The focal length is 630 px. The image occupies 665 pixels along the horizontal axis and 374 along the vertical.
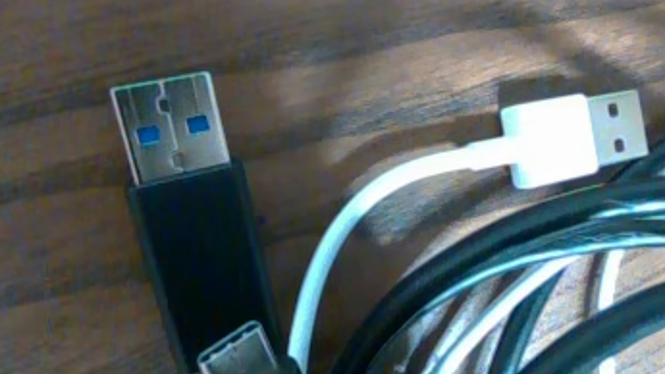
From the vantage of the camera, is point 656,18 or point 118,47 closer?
point 118,47

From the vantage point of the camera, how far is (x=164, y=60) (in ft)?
0.283

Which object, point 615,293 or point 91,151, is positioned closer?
point 91,151

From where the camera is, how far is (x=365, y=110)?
0.311 ft

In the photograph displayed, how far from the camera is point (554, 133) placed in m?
0.099

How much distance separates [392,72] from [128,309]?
0.166ft

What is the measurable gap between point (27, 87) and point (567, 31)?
0.080m

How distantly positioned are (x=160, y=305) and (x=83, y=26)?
0.120ft

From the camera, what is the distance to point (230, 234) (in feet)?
0.281

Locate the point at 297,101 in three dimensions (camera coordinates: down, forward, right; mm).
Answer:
(-12, 92, -5)

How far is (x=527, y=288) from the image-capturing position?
9.5cm

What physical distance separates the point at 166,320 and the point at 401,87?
47 millimetres

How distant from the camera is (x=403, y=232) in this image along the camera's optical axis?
100 mm

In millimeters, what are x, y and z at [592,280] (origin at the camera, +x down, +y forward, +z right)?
(16, 104, 45)

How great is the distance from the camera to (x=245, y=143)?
0.299ft

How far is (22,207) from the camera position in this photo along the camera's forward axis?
8.5cm

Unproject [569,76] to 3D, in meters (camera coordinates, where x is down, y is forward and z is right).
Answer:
(-0.019, 0.103, 0.041)

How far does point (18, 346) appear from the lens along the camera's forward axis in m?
0.088

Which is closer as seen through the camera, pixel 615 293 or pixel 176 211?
pixel 176 211

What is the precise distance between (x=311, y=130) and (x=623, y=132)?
0.055m

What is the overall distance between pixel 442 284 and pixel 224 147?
0.122ft
